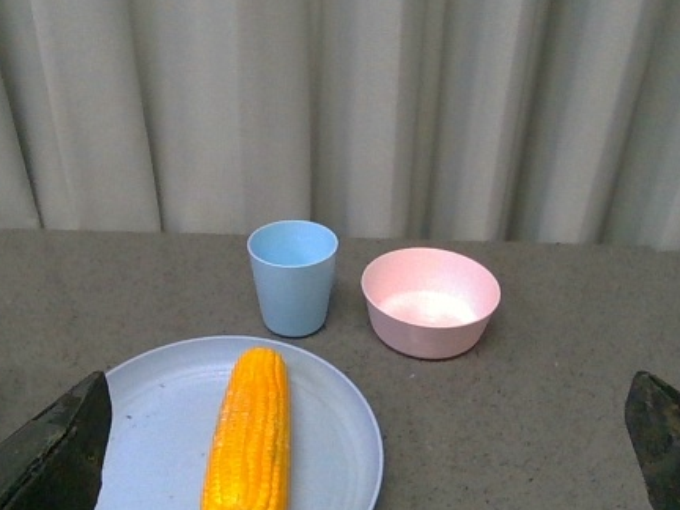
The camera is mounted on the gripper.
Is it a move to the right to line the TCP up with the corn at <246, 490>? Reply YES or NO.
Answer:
NO.
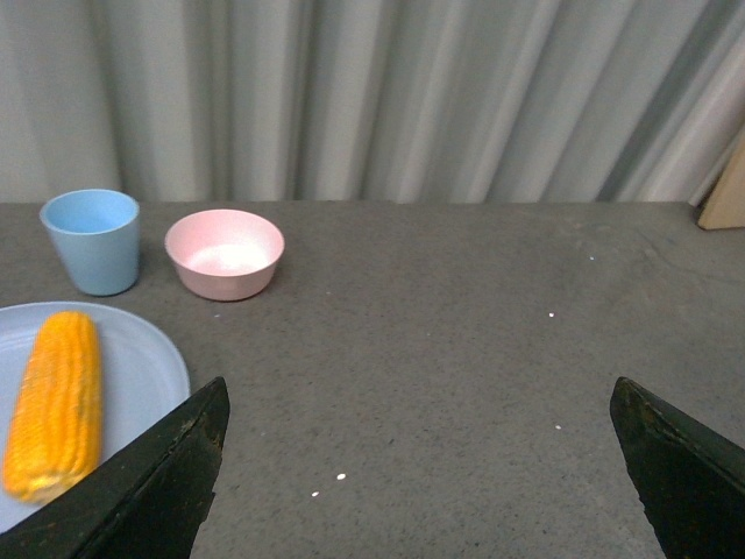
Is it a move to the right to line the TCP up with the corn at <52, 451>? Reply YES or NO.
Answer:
NO.
